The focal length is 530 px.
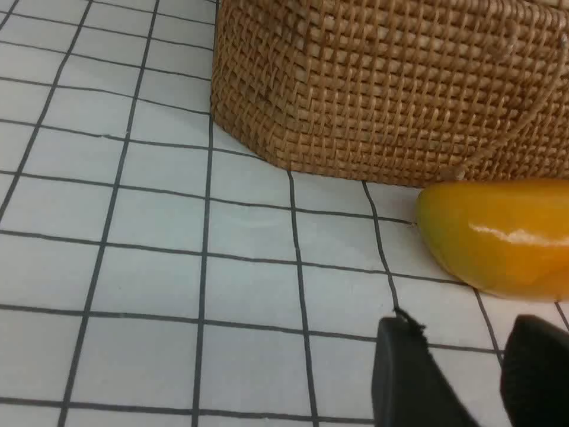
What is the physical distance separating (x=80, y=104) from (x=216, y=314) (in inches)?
6.56

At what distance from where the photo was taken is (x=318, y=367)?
235 millimetres

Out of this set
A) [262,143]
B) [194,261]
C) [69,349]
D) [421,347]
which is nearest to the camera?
[421,347]

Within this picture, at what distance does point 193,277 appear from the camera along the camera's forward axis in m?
0.252

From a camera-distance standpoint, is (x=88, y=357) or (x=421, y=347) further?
(x=88, y=357)

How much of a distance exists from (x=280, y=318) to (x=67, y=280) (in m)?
0.097

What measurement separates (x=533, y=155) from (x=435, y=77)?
3.41 inches

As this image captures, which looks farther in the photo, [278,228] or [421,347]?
[278,228]

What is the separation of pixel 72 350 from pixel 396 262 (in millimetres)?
170

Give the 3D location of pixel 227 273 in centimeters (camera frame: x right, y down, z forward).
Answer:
(-2.8, 2.9, 25.9)

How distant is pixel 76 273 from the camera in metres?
0.238

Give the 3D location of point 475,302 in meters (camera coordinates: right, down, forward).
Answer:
(0.100, 0.047, 0.288)

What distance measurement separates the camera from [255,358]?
0.230 m

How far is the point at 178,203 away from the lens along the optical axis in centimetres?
28.5

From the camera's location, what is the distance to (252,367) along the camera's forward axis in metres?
0.227

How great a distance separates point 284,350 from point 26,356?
10.6cm

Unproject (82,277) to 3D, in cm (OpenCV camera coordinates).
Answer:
(-9.1, 2.9, 23.7)

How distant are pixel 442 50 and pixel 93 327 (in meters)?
0.209

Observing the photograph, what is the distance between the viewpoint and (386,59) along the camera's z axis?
27.1 cm

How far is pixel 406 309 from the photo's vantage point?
27.2 cm

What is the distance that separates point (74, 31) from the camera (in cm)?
37.3

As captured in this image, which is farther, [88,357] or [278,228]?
[278,228]

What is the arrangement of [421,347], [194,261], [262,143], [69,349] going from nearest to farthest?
1. [421,347]
2. [69,349]
3. [194,261]
4. [262,143]
